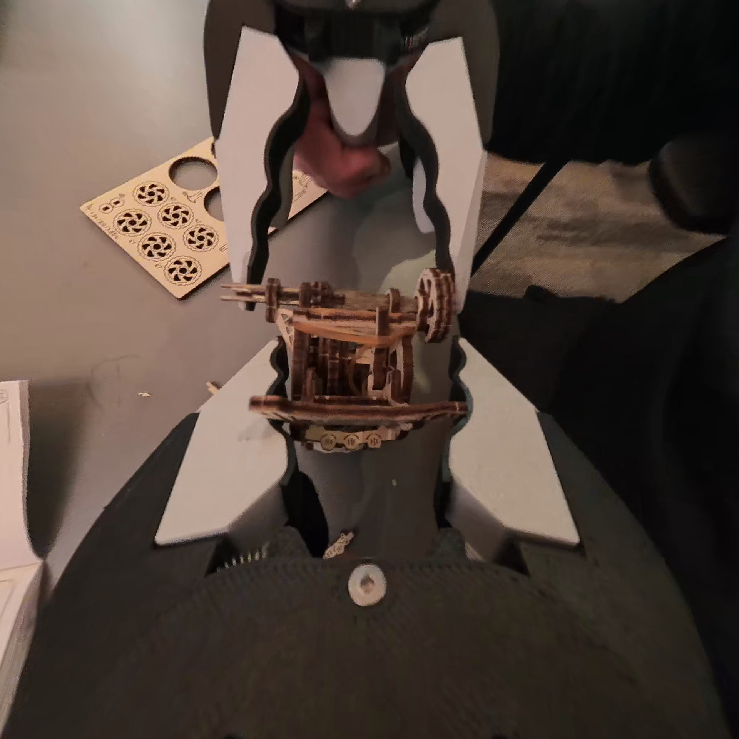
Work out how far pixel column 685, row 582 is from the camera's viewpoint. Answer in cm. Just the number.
13
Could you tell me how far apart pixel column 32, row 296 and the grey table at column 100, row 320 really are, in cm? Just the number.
4
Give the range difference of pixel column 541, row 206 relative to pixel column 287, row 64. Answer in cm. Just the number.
116
